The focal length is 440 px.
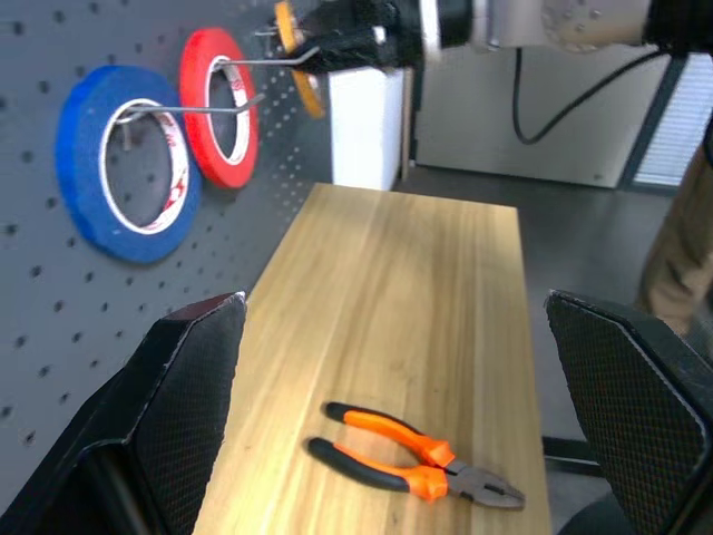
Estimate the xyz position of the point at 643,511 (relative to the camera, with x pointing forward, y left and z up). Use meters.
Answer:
(0.067, -0.045, -0.037)

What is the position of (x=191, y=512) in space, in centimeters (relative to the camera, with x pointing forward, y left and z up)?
(7.1, 2.7, -3.9)

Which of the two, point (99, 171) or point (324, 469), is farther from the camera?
point (324, 469)

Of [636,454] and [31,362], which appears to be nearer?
[636,454]

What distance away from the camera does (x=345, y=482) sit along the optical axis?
31.1cm

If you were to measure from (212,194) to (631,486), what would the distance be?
34.1 centimetres

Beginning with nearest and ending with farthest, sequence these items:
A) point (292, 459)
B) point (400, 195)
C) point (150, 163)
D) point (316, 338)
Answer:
point (150, 163) → point (292, 459) → point (316, 338) → point (400, 195)

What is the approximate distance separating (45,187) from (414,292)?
34.3 centimetres

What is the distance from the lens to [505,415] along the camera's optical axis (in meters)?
0.35

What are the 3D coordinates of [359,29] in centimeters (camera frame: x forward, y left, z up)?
(31.8, -0.3, 17.8)

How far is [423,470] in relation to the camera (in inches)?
11.82

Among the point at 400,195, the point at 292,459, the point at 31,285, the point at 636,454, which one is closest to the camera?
the point at 636,454

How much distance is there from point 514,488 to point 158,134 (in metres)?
0.33

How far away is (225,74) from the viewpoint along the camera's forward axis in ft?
1.12

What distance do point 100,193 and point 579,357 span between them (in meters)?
0.23

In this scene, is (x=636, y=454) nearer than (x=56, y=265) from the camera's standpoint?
Yes

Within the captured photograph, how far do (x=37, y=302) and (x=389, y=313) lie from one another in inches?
11.80

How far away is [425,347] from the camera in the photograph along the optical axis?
40.9cm

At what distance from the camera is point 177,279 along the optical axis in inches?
12.80

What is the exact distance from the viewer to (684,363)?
6.4 centimetres

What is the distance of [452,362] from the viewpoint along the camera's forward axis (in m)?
0.40

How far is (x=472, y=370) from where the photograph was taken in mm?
389
